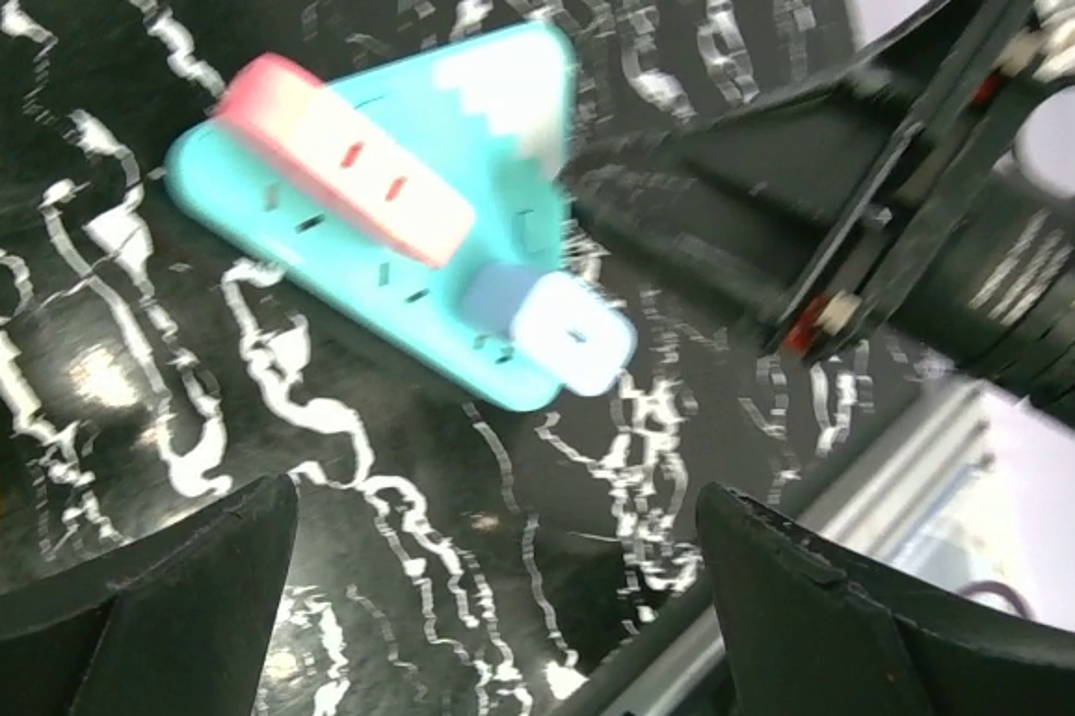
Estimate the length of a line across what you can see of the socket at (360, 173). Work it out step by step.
Physical size: about 6.5 cm
Endpoints: (235, 76), (457, 249)
Size in the image = sqrt((457 - 235)^2 + (249 - 76)^2) = 281 px
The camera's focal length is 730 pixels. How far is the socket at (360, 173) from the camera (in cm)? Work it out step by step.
Distance from the camera = focal length * physical size / size in the image = 730 * 6.5 / 281 = 16.9 cm
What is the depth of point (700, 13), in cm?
35.4
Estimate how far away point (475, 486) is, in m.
0.30
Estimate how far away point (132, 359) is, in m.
0.23
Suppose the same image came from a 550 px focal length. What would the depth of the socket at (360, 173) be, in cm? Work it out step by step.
Distance from the camera = focal length * physical size / size in the image = 550 * 6.5 / 281 = 12.7 cm
